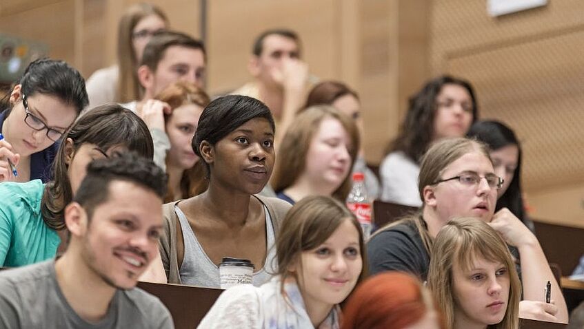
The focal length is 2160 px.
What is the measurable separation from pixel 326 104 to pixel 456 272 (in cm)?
376

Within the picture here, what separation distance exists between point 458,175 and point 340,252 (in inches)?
68.0

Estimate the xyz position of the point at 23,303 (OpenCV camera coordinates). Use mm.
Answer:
(-471, 243, 3787)

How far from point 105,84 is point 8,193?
12.5ft

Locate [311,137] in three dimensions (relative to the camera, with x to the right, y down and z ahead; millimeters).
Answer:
(72, -98, 7770)

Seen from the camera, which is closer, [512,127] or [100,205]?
[100,205]

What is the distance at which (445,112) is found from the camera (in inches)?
358

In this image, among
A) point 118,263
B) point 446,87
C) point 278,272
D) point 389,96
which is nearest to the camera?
point 118,263

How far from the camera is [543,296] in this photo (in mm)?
6113

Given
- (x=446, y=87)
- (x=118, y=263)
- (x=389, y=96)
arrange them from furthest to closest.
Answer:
(x=389, y=96) → (x=446, y=87) → (x=118, y=263)

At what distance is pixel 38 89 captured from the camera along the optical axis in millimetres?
5555

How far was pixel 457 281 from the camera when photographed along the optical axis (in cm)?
526

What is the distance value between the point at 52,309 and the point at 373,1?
7.88 meters

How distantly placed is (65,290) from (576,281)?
3484mm

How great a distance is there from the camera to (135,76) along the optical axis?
8648 millimetres

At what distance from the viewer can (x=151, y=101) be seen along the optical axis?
7.11m

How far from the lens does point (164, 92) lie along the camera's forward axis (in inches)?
285

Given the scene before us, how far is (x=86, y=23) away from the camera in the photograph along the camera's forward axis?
13.2m

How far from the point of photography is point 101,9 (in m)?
13.2

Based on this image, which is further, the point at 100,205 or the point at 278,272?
the point at 278,272

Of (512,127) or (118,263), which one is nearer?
(118,263)

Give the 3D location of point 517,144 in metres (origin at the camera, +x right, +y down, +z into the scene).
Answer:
(0.80, -0.07, 7.71)

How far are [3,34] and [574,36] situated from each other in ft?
9.06
